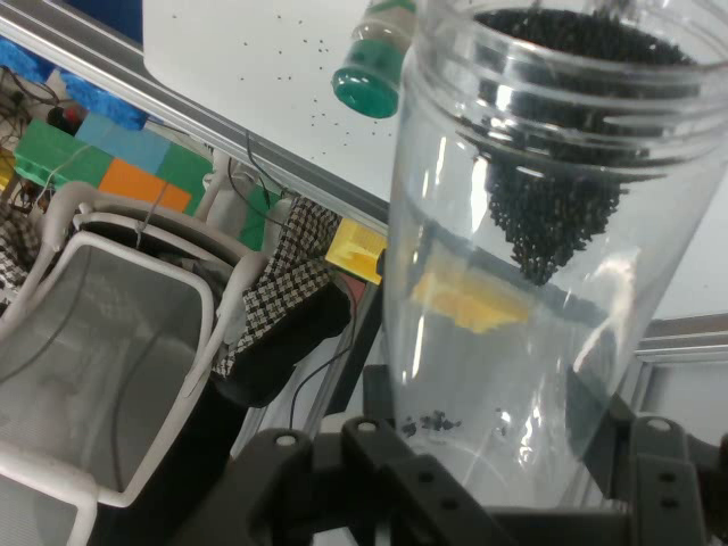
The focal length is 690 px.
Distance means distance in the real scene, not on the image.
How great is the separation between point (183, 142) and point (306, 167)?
5.994ft

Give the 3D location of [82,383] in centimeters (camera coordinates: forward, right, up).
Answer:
(135.7, -55.1, -21.7)

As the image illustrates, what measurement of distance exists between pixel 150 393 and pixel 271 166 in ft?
2.22

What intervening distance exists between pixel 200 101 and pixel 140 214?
0.93 meters

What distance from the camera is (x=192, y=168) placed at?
2642 millimetres

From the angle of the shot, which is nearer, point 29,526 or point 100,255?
point 29,526

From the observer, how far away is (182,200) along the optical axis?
8.569ft

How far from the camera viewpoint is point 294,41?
0.52 metres

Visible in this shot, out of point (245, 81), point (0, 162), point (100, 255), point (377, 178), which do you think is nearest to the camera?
point (245, 81)

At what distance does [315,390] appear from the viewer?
2.39 meters

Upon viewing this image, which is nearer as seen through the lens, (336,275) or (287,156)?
(287,156)

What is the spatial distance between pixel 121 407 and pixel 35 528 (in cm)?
25.9

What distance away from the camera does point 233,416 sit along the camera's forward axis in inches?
61.73

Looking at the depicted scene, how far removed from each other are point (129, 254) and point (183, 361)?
256 millimetres

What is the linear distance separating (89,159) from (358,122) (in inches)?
85.32

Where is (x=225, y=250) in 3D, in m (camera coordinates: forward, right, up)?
(1.564, -0.314, 0.051)

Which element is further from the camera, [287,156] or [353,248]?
[353,248]

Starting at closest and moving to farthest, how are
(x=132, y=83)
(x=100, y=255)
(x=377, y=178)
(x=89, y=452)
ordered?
(x=377, y=178)
(x=132, y=83)
(x=89, y=452)
(x=100, y=255)

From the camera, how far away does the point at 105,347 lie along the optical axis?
55.56 inches

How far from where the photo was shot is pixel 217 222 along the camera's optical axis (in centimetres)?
172.4

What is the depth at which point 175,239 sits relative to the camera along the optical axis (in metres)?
1.51

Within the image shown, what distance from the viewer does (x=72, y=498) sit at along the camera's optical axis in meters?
1.20

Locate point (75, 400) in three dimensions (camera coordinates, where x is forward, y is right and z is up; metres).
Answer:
(1.335, -0.555, -0.246)
